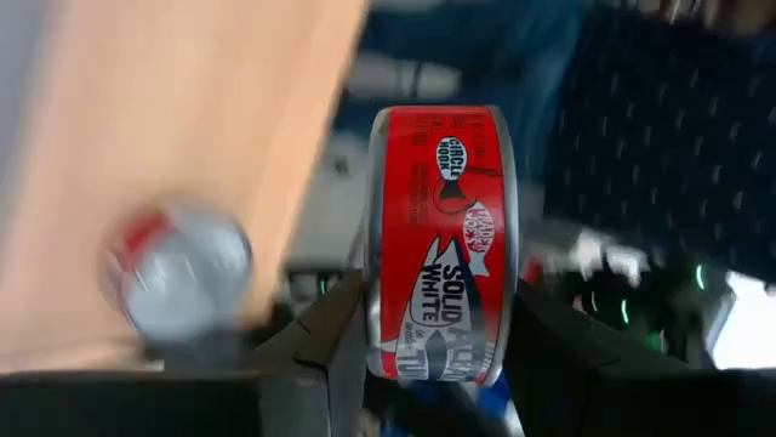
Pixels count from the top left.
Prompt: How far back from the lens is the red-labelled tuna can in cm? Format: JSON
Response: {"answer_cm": 8.5}

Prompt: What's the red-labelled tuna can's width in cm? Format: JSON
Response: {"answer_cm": 3.3}

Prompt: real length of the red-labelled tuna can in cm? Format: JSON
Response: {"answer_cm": 6.8}

